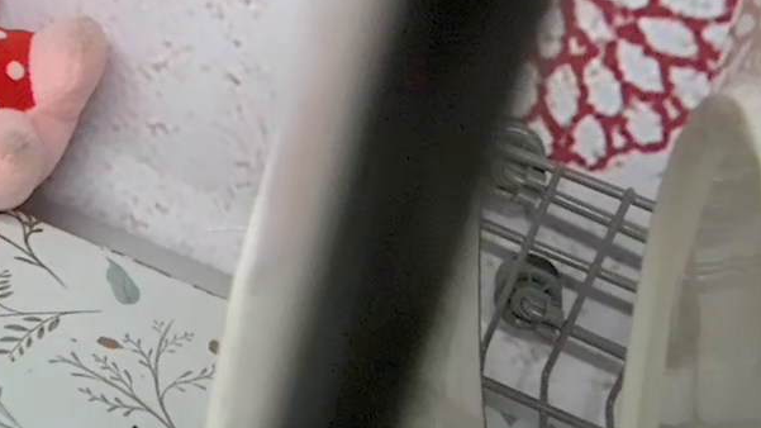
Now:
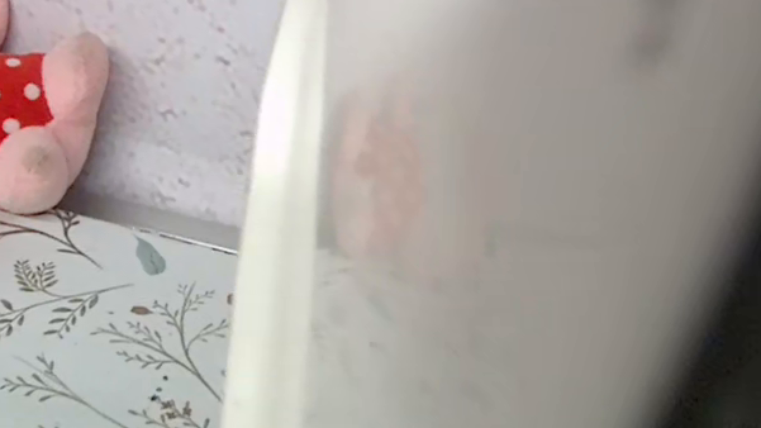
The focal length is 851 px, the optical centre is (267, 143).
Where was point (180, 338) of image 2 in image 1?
[154, 383]
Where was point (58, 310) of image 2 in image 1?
[11, 328]
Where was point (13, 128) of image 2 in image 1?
out of view
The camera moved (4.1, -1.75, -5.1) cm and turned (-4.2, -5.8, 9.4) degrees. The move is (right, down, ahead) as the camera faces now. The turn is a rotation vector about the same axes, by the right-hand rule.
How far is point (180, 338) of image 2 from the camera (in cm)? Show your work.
Match in image 1: (154, 383)
Lens distortion: small, but non-square pixels can throw off triangulation
Estimated depth ~ 37.8 cm
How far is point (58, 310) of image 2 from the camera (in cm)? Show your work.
Match in image 1: (11, 328)
Lens distortion: small, but non-square pixels can throw off triangulation
Estimated depth ~ 38.6 cm
